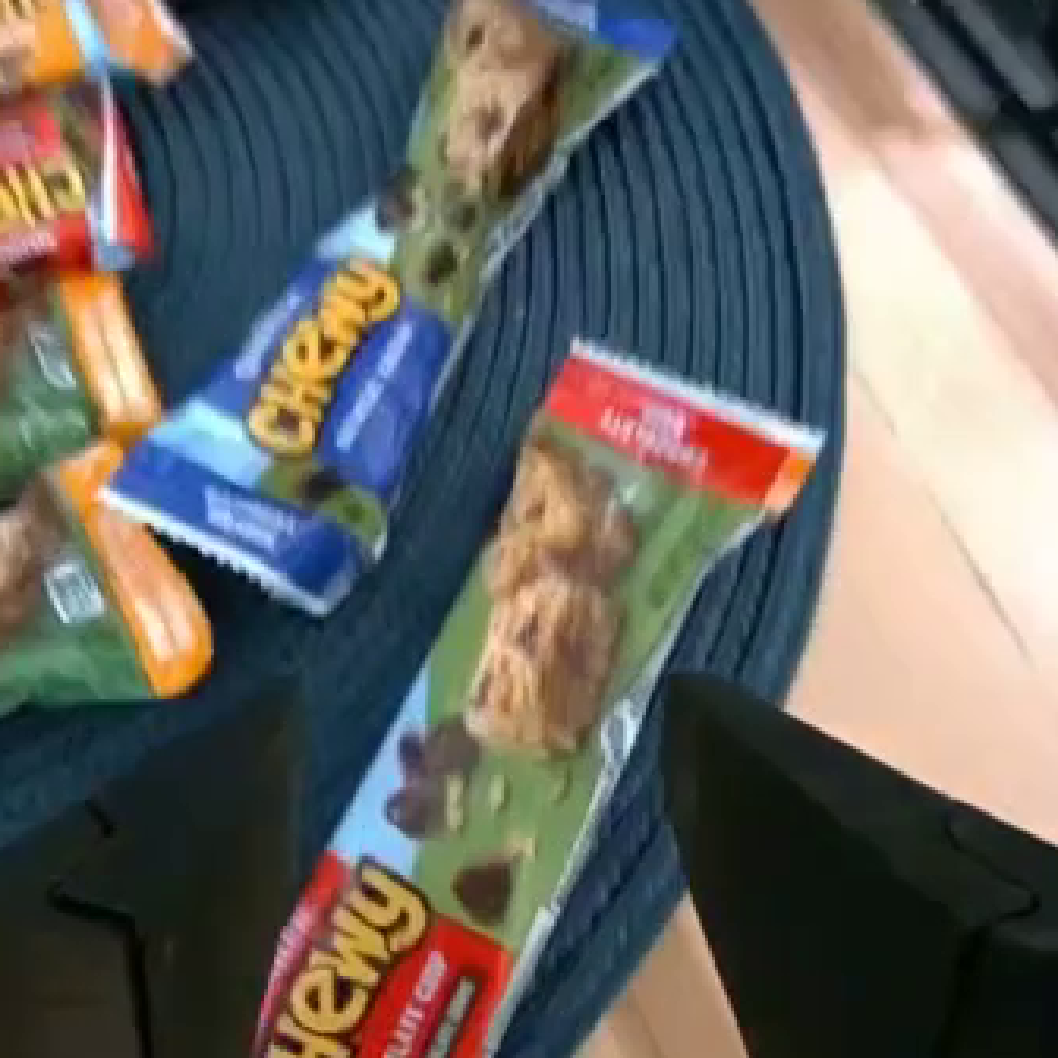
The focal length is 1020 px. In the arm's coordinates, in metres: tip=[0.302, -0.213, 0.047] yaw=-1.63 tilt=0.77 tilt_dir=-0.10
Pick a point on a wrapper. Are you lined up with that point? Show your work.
Wrapper: pixel (656, 473)
Going straight down, the gripper lands at: (458, 788)
Gap right in the image ≈ 0.032 m
Gap up in the image ≈ 0.049 m
Image right, in the arm's axes = (cos(yaw), sin(yaw)) = (cos(-1.63), sin(-1.63)) = (-0.059, -0.998)
Image up, in the arm's axes = (-sin(yaw), cos(yaw)) = (0.998, -0.059)
Move = gap right × image right + gap up × image up = 0.032 × (-0.059, -0.998) + 0.049 × (0.998, -0.059) = (0.047, -0.035) m
New position = tip + move = (0.302, -0.213) + (0.047, -0.035) = (0.349, -0.248) m
Length of the move = √(0.047² + (-0.035)²) = 0.059 m
Lined up (within 0.02 m)? 0.059 ≥ 0.02, so no
